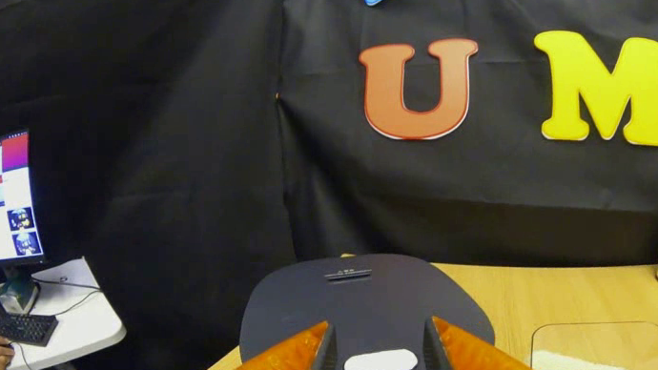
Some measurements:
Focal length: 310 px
Would you say the point at 637,182 sits under 200 mm away from the camera?
Answer: Nope
Camera-to-point at 502,49 range?
Answer: ~535 mm
Find the depth of the point at 452,107.
Answer: ~633 mm
Depth estimate for the point at 153,345, please.
Answer: ~722 mm
